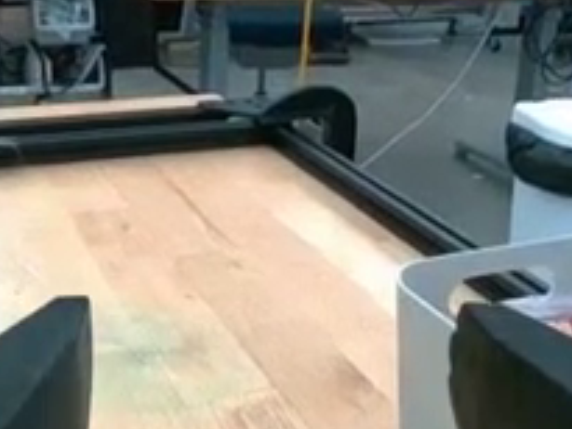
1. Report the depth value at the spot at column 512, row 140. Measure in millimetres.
1784mm
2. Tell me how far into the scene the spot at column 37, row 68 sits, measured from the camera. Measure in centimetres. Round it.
221cm
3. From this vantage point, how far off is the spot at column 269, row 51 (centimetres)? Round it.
271cm
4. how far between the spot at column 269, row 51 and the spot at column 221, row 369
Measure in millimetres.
2320mm
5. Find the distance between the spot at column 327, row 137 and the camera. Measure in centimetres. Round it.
83cm
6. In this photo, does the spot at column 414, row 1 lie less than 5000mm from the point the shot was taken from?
yes
